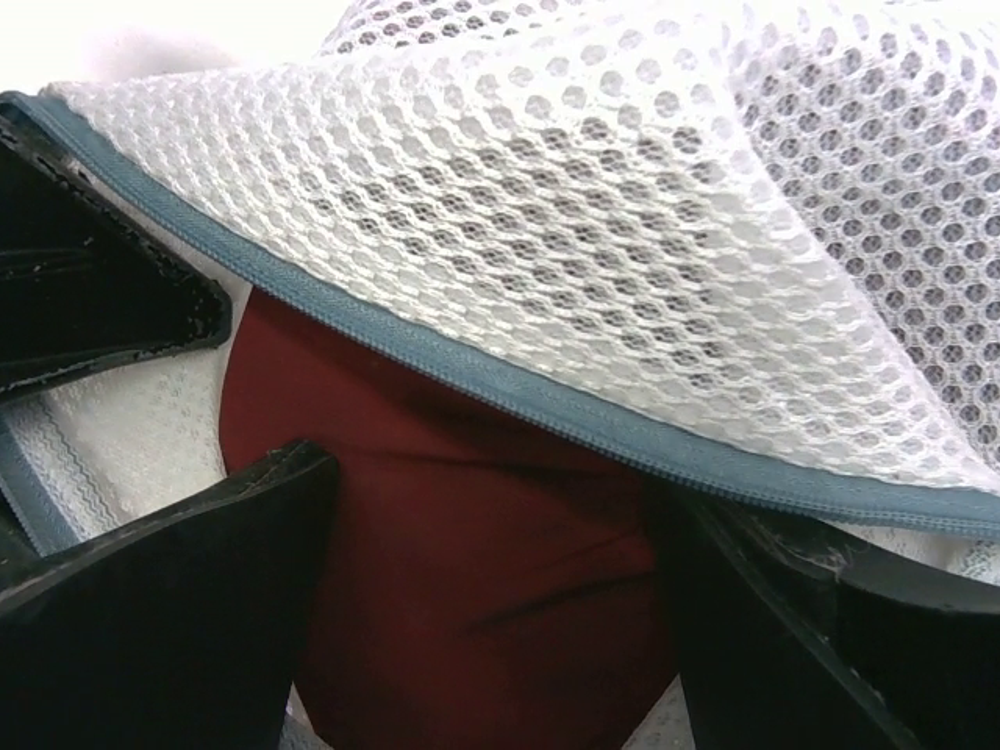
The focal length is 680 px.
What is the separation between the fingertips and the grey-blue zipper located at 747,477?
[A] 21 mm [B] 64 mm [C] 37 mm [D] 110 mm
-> [B] 64 mm
